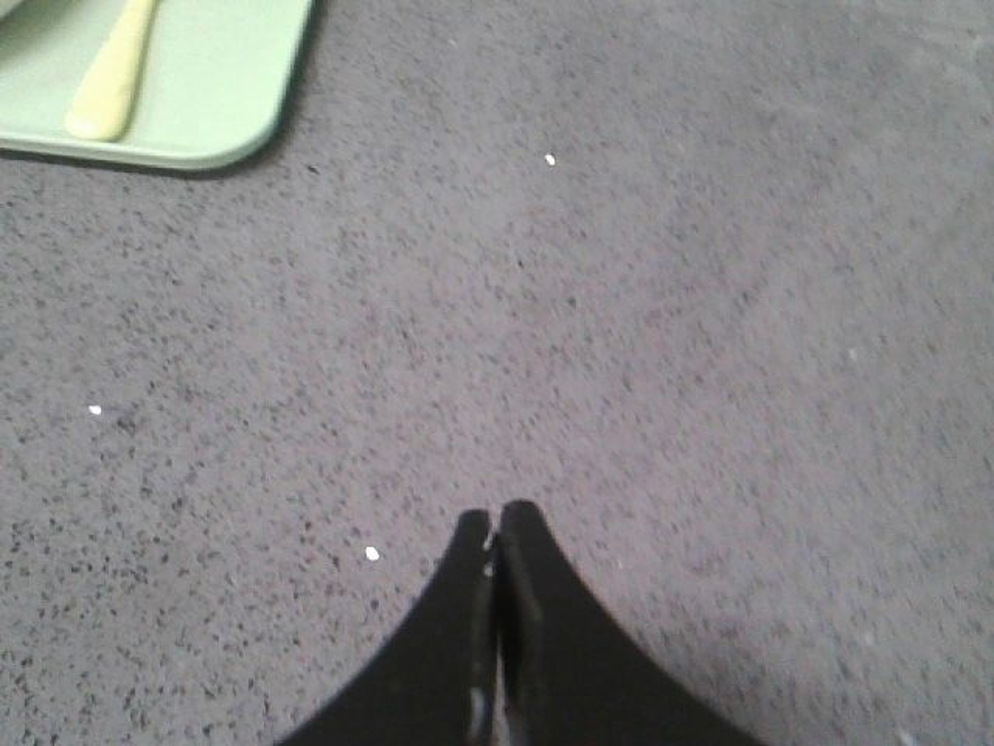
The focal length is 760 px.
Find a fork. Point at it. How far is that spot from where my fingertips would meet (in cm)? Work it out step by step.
Where the fingertips would meet: at (511, 565), depth ≈ 11.7 cm
Fork: at (112, 73), depth ≈ 34.1 cm
Ahead = object depth - fingertip depth = 34.1 - 11.7 = 22.4 cm
Right of the fingertips ≈ -17.1 cm
Down from the fingertips ≈ -15.6 cm
Distance = √(ahead² + right² + down²) = √(22.4² + (-17.1)² + (-15.6)²) = 32.2 cm
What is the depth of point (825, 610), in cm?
24.6
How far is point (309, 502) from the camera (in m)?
0.248
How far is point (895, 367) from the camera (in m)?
0.302
